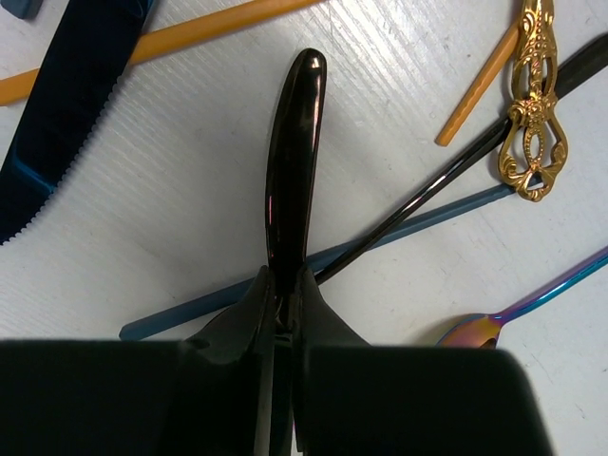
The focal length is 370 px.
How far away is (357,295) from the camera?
0.168 metres

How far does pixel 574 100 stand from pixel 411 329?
115 mm

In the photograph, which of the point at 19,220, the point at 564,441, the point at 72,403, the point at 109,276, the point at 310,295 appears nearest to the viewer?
the point at 72,403

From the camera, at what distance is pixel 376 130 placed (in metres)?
0.135

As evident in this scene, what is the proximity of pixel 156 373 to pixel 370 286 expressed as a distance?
0.461 ft

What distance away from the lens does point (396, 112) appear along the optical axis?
132 millimetres

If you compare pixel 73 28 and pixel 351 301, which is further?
pixel 351 301

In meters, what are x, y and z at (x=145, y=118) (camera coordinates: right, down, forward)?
(-0.054, -0.040, 0.127)

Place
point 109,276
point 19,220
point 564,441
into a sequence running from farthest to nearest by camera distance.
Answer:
point 564,441 > point 109,276 > point 19,220

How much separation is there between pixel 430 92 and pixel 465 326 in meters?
0.106

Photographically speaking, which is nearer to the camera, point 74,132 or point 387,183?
point 74,132

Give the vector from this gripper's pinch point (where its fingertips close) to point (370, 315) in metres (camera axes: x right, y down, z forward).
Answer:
(0.037, 0.022, 0.024)

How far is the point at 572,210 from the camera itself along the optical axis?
0.156 metres

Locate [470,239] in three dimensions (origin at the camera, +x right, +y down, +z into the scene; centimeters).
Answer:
(7.1, 0.3, 15.9)

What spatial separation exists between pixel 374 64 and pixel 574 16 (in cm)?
6.8

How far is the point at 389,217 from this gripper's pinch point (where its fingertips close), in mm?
47

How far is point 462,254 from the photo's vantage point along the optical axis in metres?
0.162

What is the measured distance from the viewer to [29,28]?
0.112 m

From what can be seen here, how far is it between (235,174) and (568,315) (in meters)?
0.176

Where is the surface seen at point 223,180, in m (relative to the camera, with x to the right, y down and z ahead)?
(-0.030, -0.020, 0.139)

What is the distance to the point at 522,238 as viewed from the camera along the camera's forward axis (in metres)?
0.161

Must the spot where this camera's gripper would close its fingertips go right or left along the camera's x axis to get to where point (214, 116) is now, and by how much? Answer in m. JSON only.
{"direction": "left", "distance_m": 0.025}

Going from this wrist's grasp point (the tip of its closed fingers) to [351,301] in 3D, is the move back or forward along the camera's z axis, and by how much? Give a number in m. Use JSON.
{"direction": "forward", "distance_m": 0.020}

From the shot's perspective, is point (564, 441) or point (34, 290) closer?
point (34, 290)

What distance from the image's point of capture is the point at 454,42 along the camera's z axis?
0.123 metres

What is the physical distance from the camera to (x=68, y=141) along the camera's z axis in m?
0.124

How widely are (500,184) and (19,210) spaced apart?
0.181 m
